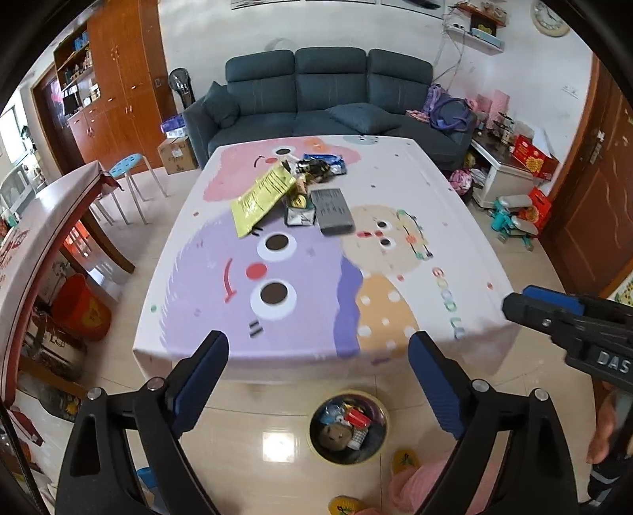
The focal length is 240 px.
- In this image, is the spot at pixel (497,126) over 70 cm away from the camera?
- Yes
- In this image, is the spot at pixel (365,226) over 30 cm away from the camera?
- Yes
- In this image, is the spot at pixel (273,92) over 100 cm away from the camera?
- Yes
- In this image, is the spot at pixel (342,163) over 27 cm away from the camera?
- Yes
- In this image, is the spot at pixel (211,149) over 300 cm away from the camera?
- No
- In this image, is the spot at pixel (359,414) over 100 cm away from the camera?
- No
